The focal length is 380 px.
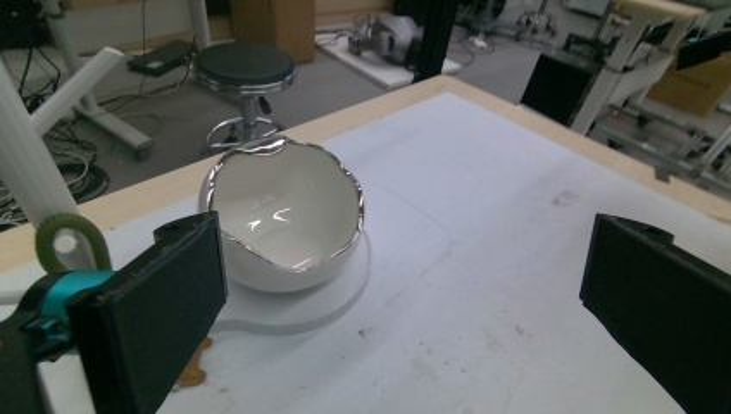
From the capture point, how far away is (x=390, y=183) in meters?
0.482

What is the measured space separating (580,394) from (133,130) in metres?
1.633

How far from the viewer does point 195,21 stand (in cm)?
172.4

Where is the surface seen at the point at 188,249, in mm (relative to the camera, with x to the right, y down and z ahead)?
(-34, 8, 72)

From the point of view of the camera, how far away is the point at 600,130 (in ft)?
7.072

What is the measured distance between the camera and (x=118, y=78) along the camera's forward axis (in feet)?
6.309

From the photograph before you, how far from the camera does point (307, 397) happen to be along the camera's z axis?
0.276m

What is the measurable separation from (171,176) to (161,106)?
1.568m

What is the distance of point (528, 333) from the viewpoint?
1.117 feet

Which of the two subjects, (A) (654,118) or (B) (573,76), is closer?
(B) (573,76)

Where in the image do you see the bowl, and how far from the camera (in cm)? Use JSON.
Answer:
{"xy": [285, 214], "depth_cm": 35.6}

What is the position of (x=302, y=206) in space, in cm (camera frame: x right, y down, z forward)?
(-6.0, -0.1, 35.7)

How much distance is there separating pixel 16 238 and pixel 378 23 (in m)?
2.374

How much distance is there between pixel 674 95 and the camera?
7.744 feet

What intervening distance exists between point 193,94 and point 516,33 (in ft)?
9.482

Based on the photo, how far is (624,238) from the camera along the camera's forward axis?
0.257ft

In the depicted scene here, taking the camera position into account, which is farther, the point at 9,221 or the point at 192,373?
the point at 9,221

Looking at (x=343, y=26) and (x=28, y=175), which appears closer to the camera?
(x=28, y=175)
